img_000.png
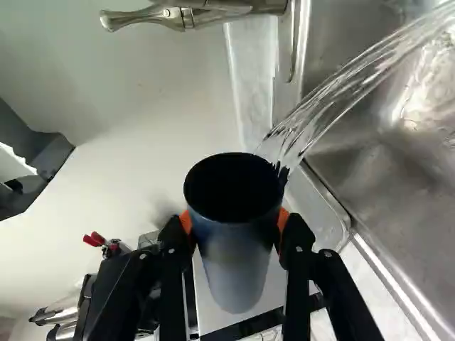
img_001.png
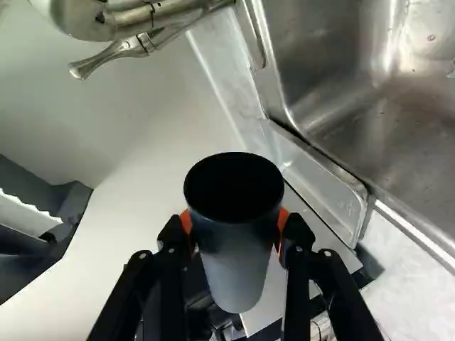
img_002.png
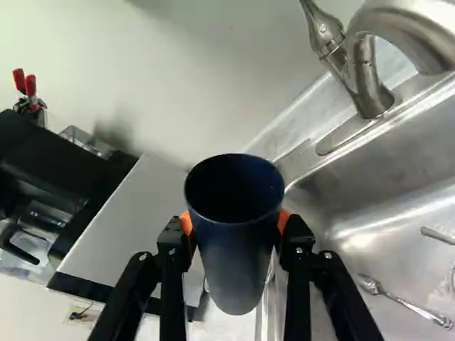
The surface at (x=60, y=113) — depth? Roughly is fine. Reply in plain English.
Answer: Roughly 55 centimeters from the viewpoint.
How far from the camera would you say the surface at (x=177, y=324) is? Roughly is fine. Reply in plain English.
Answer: Somewhere near 8 centimeters.
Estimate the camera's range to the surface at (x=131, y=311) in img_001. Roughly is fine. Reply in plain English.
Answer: I'd say 9 centimeters.
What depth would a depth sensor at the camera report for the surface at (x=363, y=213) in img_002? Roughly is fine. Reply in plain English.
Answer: About 41 centimeters from the camera.
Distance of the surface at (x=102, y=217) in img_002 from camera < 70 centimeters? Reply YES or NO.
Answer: YES.
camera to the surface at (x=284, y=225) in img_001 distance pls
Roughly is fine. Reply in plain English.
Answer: 15 centimeters or so.
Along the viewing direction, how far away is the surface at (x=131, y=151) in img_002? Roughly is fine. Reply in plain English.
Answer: Estimated at 63 centimeters.
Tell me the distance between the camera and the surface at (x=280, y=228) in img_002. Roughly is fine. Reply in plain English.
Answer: That's 14 centimeters.
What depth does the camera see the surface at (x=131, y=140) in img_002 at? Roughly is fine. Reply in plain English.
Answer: The camera is 59 centimeters from the surface at (x=131, y=140) in img_002.
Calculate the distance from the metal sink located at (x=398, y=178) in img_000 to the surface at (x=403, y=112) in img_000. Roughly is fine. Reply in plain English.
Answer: 14 centimeters or so.
